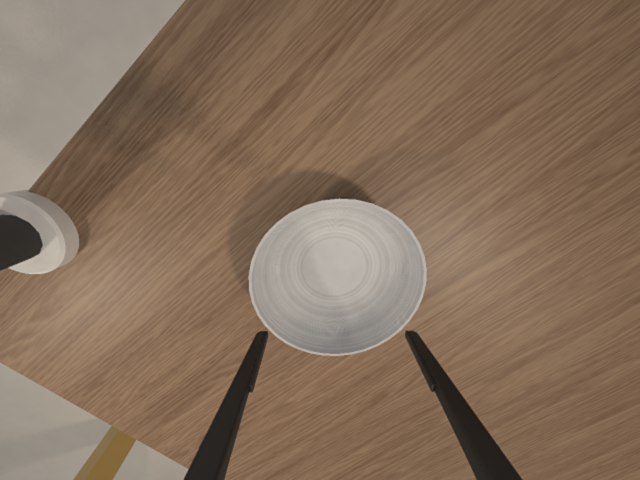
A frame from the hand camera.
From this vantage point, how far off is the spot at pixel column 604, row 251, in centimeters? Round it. It's 32 centimeters away.
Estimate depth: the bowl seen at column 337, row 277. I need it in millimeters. Roughly 310 millimeters.
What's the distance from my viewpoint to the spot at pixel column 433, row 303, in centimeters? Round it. Around 33 centimeters.
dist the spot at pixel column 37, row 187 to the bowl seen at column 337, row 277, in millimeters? Around 339 millimeters.
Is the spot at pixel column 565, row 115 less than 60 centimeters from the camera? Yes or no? yes
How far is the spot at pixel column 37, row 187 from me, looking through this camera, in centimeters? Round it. Around 26 centimeters.
